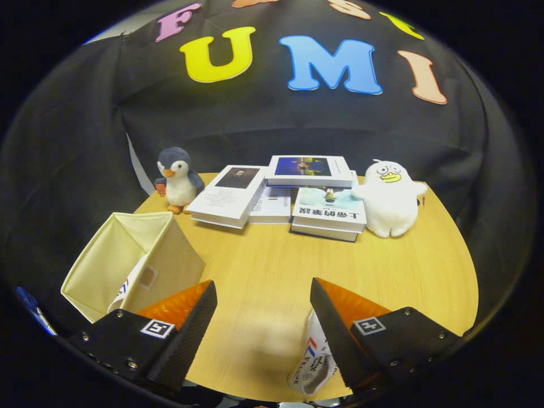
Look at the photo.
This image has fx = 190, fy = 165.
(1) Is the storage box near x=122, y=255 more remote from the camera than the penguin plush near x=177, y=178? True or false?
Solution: False
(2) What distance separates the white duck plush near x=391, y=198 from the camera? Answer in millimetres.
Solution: Approximately 356mm
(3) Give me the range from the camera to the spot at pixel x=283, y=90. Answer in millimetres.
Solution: Approximately 594mm
